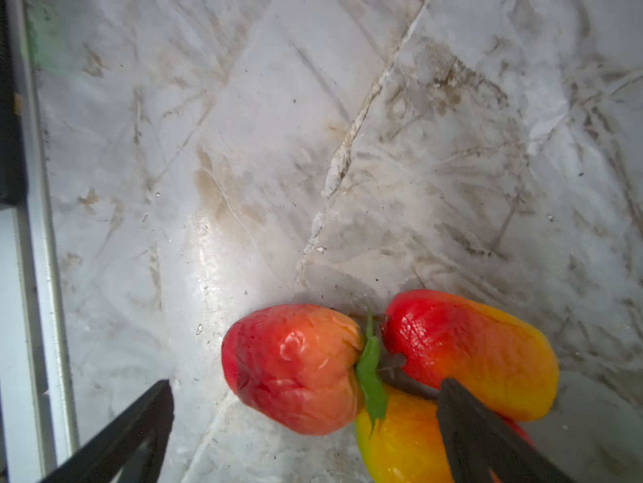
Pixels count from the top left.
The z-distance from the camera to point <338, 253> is 15.3 cm.
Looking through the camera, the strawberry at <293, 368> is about 10.6 cm away.
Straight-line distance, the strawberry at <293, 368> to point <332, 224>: 7.5 cm.
